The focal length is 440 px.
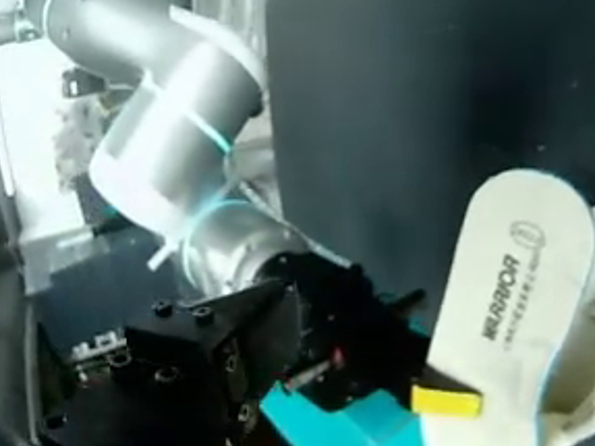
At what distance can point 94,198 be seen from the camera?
1.81 m

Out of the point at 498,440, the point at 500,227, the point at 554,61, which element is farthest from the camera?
the point at 554,61

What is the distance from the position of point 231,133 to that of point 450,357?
23.9cm

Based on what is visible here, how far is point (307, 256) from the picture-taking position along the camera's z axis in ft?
1.12

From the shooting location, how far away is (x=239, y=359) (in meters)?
0.09

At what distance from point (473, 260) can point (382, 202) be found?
299 millimetres

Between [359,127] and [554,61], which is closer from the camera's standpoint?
[554,61]

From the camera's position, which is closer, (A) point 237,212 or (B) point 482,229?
(B) point 482,229

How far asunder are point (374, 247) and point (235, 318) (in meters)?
0.46

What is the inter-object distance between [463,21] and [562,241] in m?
0.24

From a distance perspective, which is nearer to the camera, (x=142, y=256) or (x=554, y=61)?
(x=554, y=61)

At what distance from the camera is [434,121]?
1.248 feet

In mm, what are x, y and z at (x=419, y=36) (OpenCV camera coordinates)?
(106, -170, 362)

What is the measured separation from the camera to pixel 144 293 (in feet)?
5.96

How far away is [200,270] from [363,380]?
0.17 meters

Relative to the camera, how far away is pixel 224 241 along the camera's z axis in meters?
0.36

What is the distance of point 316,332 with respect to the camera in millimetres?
280

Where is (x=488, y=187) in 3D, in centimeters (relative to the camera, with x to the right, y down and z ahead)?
(8.3, -1.4, 17.9)

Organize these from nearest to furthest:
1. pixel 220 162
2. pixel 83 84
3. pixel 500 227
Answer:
pixel 500 227, pixel 220 162, pixel 83 84

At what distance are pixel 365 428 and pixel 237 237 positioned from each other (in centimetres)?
22.0

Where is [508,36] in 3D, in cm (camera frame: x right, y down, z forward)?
(15.5, -14.1, 28.0)

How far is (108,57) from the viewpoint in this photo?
1.170ft

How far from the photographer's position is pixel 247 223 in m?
0.37
